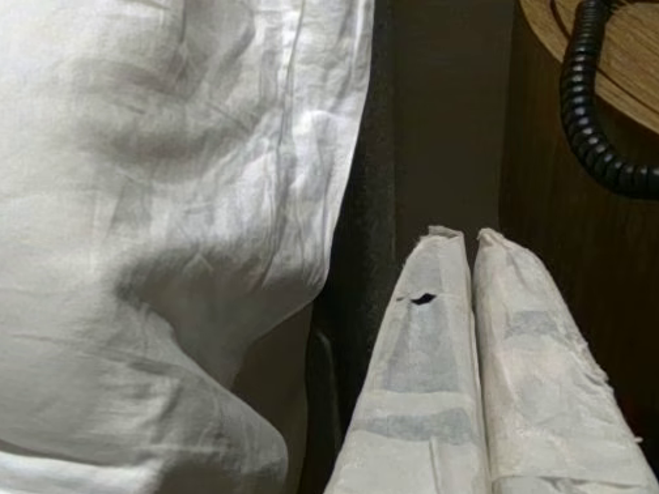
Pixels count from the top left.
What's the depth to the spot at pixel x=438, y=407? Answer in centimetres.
Looks like 9.4 cm.
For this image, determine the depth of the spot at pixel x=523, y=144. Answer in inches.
Looks like 18.1 in.
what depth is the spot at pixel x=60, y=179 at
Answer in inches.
Roughly 11.2 in from the viewpoint.
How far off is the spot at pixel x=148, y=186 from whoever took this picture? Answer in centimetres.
About 31.5 cm.
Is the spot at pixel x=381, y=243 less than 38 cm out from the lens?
nope
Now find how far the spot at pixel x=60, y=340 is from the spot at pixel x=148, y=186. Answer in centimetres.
They're about 7.1 cm apart.
